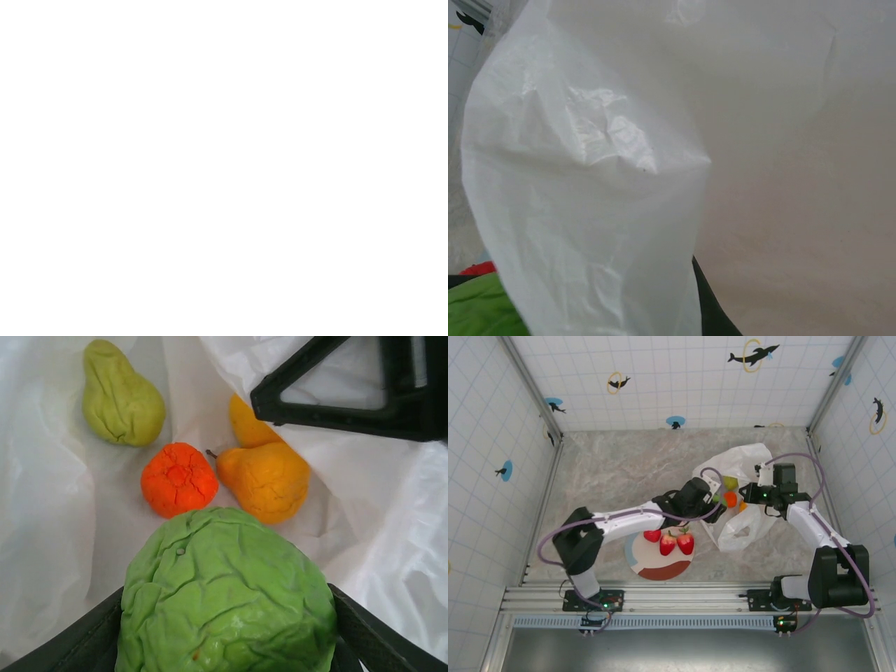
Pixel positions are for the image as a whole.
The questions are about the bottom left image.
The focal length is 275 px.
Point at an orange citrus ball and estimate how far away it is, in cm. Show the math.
Position in the image: (178, 478)
Opposite edges: (148, 503), (206, 461)
Apparent size = √((206 - 148)² + (503 - 461)²) = 72 px
True size ≈ 5.7 cm
Depth = focal length × true size / apparent size = 275 × 5.7 / 72 = 21.8 cm
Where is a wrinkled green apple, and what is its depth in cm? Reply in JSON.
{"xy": [224, 595], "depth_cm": 6.4}
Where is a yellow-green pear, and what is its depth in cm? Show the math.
Position in the image: (120, 397)
Opposite edges: (88, 423), (140, 374)
Apparent size = √((140 - 88)² + (423 - 374)²) = 71 px
True size ≈ 5.9 cm
Depth = focal length × true size / apparent size = 275 × 5.9 / 71 = 22.9 cm
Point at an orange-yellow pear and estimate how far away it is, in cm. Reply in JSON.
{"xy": [269, 479], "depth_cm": 21.1}
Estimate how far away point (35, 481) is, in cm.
22.6
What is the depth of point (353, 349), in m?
0.118
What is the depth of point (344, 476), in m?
0.165
